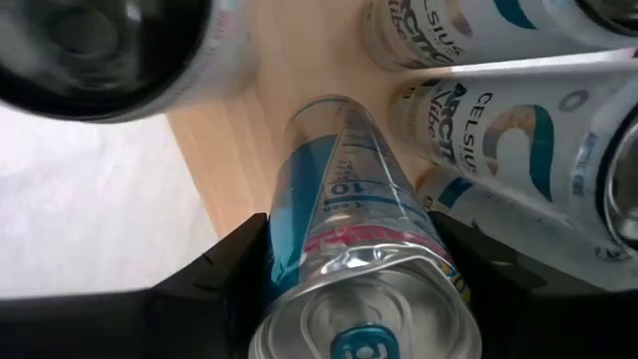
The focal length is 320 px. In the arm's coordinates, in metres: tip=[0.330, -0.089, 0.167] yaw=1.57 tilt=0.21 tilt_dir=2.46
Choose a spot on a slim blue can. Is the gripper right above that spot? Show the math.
Slim blue can: pixel (354, 210)
Where the gripper would land: (348, 233)
Error right in the picture: about -0.005 m
Error up in the picture: about 0.016 m
Picture right, in the arm's axes = (cos(yaw), sin(yaw)) = (cos(1.57), sin(1.57)) = (0.001, 1.000)
Picture up, in the arm's axes = (-sin(yaw), cos(yaw)) = (-1.000, 0.001)
Move = error right * picture right + error up * picture up = -0.005 * (0.001, 1.000) + 0.016 * (-1.000, 0.001) = (-0.016, -0.005) m
New position = tip + move = (0.330, -0.089) + (-0.016, -0.005) = (0.314, -0.094) m
Length of the move = sqrt((-0.016)^2 + (-0.005)^2) = 0.017 m
Lined up (within 0.02 m)? 0.017 < 0.02, so yes
